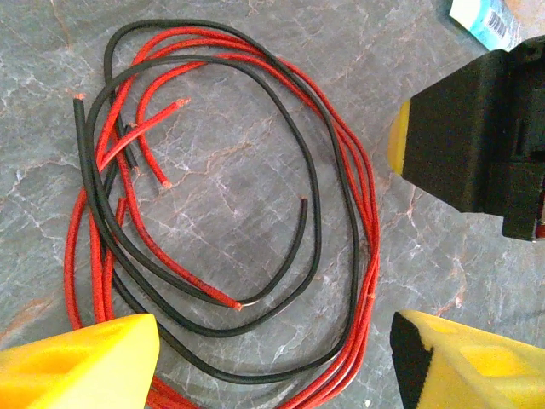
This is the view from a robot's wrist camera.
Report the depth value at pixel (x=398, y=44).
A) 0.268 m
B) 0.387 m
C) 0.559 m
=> A
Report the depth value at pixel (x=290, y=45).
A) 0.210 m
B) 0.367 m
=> A
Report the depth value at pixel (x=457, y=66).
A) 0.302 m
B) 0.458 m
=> A
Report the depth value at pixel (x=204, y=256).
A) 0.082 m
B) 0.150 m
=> B
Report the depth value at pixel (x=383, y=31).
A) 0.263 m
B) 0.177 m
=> A
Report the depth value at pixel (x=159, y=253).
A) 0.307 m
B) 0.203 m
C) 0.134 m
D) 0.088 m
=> C
